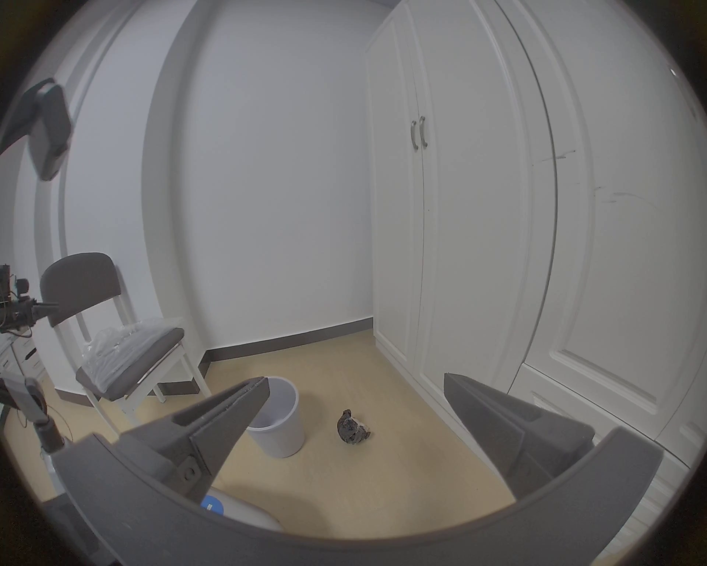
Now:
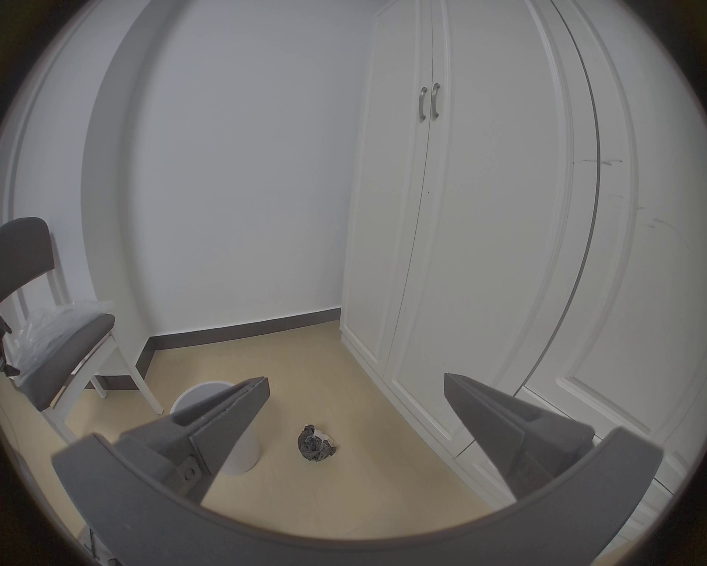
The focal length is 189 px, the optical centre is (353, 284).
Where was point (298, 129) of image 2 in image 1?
[319, 166]
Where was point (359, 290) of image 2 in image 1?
[386, 297]
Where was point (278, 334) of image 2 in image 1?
[319, 342]
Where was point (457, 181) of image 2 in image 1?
[448, 199]
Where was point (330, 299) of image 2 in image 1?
[363, 308]
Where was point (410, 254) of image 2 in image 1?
[422, 262]
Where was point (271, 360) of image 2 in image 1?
[314, 365]
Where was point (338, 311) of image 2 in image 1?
[371, 320]
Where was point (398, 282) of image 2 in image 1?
[415, 286]
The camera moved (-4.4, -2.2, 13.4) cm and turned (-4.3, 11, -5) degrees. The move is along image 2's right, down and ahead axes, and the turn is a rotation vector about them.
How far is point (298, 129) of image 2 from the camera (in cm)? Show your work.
In image 1: (319, 166)
Lens distortion: too large to triangulate
Depth by eye ≈ 71.8 cm
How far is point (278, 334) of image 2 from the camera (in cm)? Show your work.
In image 1: (319, 342)
Lens distortion: small
Corrected for the turn = (319, 342) rotated by (4.3, -11, 5) degrees = (276, 325)
Disparity in y = 325 − 334 = -9 px, too small to triangulate
Depth by eye ≈ 106.4 cm
